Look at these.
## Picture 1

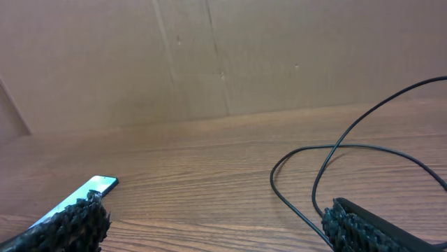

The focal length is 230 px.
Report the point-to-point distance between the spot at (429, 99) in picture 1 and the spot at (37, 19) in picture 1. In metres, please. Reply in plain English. I'd say 1.056 metres.
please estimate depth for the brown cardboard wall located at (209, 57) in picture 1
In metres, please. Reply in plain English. Close to 0.599 metres.
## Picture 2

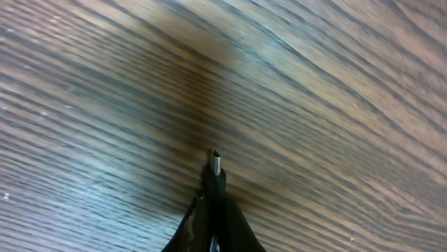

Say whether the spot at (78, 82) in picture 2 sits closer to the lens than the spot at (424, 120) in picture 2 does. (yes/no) yes
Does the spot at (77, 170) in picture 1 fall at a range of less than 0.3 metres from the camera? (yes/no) no
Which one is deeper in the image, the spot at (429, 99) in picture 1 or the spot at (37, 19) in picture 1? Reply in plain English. Probably the spot at (37, 19) in picture 1.
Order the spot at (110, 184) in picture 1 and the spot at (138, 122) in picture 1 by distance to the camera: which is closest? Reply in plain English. Closer: the spot at (110, 184) in picture 1
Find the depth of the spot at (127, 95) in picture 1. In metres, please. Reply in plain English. Its depth is about 0.707 metres.
